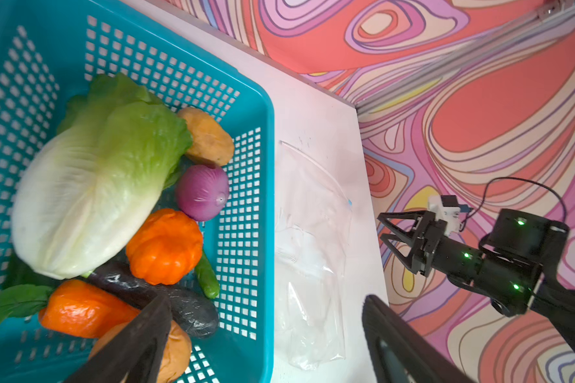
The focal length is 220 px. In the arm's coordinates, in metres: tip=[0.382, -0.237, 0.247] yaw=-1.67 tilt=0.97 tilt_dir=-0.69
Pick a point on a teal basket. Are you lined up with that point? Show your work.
Teal basket: at (41, 42)
Where the gripper would land if lowered vertically: (155, 278)
Gap right in the picture ~ -0.124 m
Gap up in the picture ~ 0.193 m
Picture right, in the arm's axes = (cos(yaw), sin(yaw)) = (cos(-1.67), sin(-1.67)) = (-0.099, -0.995)
Picture up, in the arm's axes = (-sin(yaw), cos(yaw)) = (0.995, -0.099)
Move = gap right * picture right + gap up * picture up = -0.124 * (-0.099, -0.995) + 0.193 * (0.995, -0.099) = (0.204, 0.104) m
Goal = tip + move = (0.382, -0.237) + (0.204, 0.104) = (0.586, -0.133) m
Distance to move = sqrt(0.204**2 + 0.104**2) = 0.229 m
Lined up (within 0.02 m)? 0.229 >= 0.02, so no
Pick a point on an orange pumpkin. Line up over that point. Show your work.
Orange pumpkin: at (164, 248)
Where the gripper would land if lowered vertically: (155, 278)
Gap right in the picture ~ 0.001 m
Gap up in the picture ~ 0.027 m
Picture right, in the arm's axes = (cos(yaw), sin(yaw)) = (cos(-1.67), sin(-1.67)) = (-0.099, -0.995)
Picture up, in the arm's axes = (-sin(yaw), cos(yaw)) = (0.995, -0.099)
Move = gap right * picture right + gap up * picture up = 0.001 * (-0.099, -0.995) + 0.027 * (0.995, -0.099) = (0.027, -0.004) m
Goal = tip + move = (0.382, -0.237) + (0.027, -0.004) = (0.409, -0.241) m
Distance to move = sqrt(0.027**2 + (-0.004)**2) = 0.027 m
Already lined up (within 0.02 m)? 0.027 >= 0.02, so no
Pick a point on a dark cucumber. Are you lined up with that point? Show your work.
Dark cucumber: at (204, 273)
Where the gripper would land if lowered vertically: (155, 278)
Gap right in the picture ~ 0.069 m
Gap up in the picture ~ 0.000 m
Picture right, in the arm's axes = (cos(yaw), sin(yaw)) = (cos(-1.67), sin(-1.67)) = (-0.099, -0.995)
Picture up, in the arm's axes = (-sin(yaw), cos(yaw)) = (0.995, -0.099)
Move = gap right * picture right + gap up * picture up = 0.069 * (-0.099, -0.995) + 0.000 * (0.995, -0.099) = (-0.007, -0.069) m
Goal = tip + move = (0.382, -0.237) + (-0.007, -0.069) = (0.375, -0.306) m
Distance to move = sqrt((-0.007)**2 + (-0.069)**2) = 0.069 m
Lined up (within 0.02 m)? 0.069 >= 0.02, so no
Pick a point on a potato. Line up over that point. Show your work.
Potato: at (211, 150)
Where the gripper would land if lowered vertically: (155, 278)
Gap right in the picture ~ 0.050 m
Gap up in the picture ~ 0.148 m
Picture right, in the arm's axes = (cos(yaw), sin(yaw)) = (cos(-1.67), sin(-1.67)) = (-0.099, -0.995)
Picture up, in the arm's axes = (-sin(yaw), cos(yaw)) = (0.995, -0.099)
Move = gap right * picture right + gap up * picture up = 0.050 * (-0.099, -0.995) + 0.148 * (0.995, -0.099) = (0.142, -0.064) m
Goal = tip + move = (0.382, -0.237) + (0.142, -0.064) = (0.524, -0.301) m
Distance to move = sqrt(0.142**2 + (-0.064)**2) = 0.156 m
Already lined up (within 0.02 m)? 0.156 >= 0.02, so no
